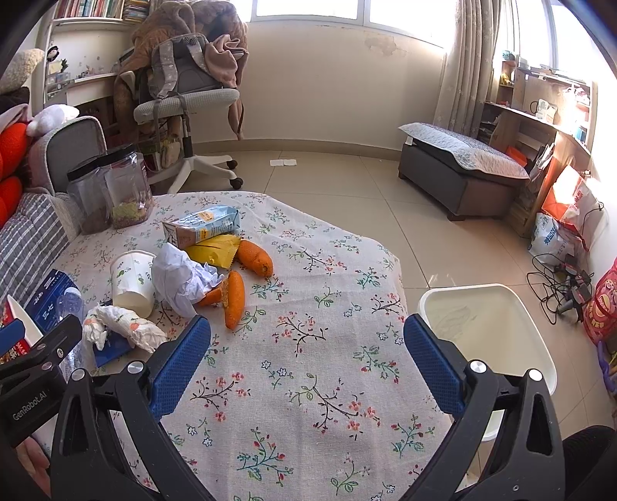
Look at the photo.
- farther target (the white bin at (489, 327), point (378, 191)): point (378, 191)
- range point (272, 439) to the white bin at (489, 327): 409 millimeters
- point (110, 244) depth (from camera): 340 millimeters
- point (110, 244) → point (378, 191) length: 1172 millimeters
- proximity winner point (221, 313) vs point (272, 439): point (272, 439)
